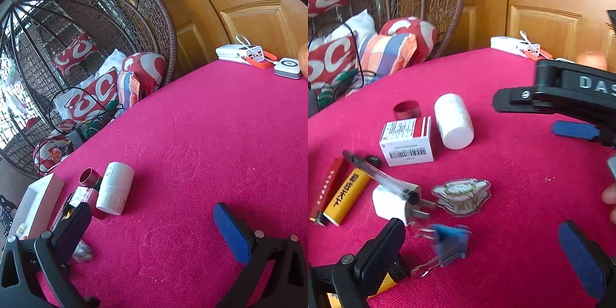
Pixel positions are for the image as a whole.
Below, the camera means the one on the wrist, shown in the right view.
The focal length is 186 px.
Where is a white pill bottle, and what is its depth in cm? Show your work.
Location: (454, 121)
Edges: (437, 127), (469, 116)
Size in the image = √((469 - 437)² + (127 - 116)²) = 34 px
True size ≈ 3.4 cm
Distance = focal length × true size / size in the image = 186 × 3.4 / 34 = 18.6 cm
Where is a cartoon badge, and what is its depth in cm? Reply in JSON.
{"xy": [462, 195], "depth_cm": 13.1}
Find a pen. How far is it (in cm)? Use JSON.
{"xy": [382, 178], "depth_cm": 11.9}
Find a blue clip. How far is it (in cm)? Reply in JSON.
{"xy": [451, 240], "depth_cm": 11.2}
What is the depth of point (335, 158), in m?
0.161
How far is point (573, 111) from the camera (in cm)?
8.9
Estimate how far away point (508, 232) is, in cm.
13.3
